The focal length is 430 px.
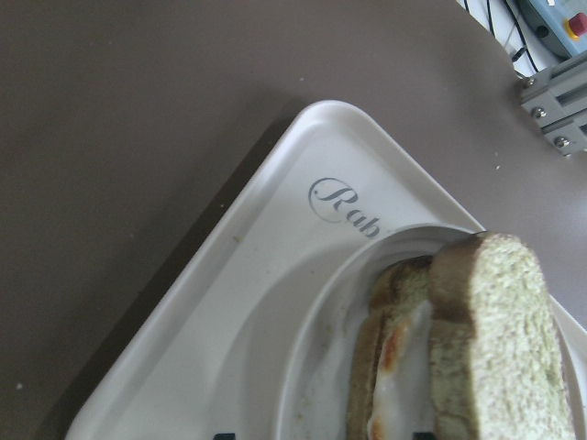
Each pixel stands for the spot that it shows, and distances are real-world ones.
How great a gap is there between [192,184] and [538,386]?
17.6 centimetres

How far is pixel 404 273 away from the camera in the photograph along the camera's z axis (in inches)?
7.86

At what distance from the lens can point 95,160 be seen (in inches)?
6.91

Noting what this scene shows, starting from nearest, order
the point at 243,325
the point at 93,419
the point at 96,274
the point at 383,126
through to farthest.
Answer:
1. the point at 93,419
2. the point at 96,274
3. the point at 243,325
4. the point at 383,126

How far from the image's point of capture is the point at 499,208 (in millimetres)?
297

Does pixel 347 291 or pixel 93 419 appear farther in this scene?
pixel 347 291

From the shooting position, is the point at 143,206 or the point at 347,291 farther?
the point at 347,291

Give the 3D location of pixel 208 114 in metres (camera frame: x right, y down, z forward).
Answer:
(-0.041, -0.052, 0.205)

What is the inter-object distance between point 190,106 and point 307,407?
14.9 centimetres

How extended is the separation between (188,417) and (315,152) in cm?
14.0

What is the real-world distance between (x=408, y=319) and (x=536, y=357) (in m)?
0.059

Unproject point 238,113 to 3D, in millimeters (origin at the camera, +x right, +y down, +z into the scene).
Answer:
(-28, -55, 213)

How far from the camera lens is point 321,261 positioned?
0.214 m

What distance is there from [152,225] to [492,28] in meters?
0.553

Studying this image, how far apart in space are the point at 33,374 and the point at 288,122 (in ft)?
0.521

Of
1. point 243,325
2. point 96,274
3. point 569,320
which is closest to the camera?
point 96,274

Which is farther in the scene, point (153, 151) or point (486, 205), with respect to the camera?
point (486, 205)

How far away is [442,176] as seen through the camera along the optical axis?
27.7 centimetres

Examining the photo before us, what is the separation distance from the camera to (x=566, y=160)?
35.3 cm

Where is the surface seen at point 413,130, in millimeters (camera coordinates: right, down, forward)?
(76, -59, 273)

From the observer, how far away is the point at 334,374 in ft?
0.662

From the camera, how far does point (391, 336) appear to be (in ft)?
0.615

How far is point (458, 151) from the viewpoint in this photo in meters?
0.290
